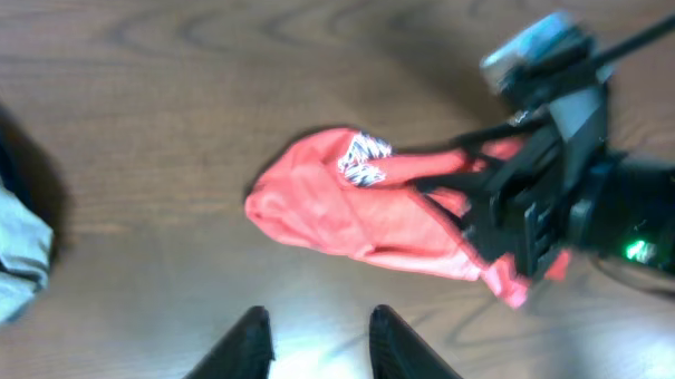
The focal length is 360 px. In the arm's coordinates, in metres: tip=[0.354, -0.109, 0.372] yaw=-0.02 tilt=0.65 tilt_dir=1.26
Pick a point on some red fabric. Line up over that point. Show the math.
Red fabric: at (374, 223)
Spot straight below the gripper: (254, 270)
Gap right in the picture ≈ 0.156 m
Gap up in the picture ≈ 0.063 m
Picture right, in the arm's axes = (cos(yaw), sin(yaw)) = (cos(-0.02), sin(-0.02)) = (1.000, -0.020)
Picture up, in the arm's axes = (-sin(yaw), cos(yaw)) = (0.020, 1.000)
Move = gap right * picture right + gap up * picture up = 0.156 * (1.000, -0.020) + 0.063 * (0.020, 1.000) = (0.157, 0.060) m
Goal = tip + move = (0.354, -0.109) + (0.157, 0.060) = (0.511, -0.049) m
Length of the move = sqrt(0.157^2 + 0.060^2) = 0.168 m
Lined up to begin with (within 0.02 m)? 0.168 >= 0.02, so no
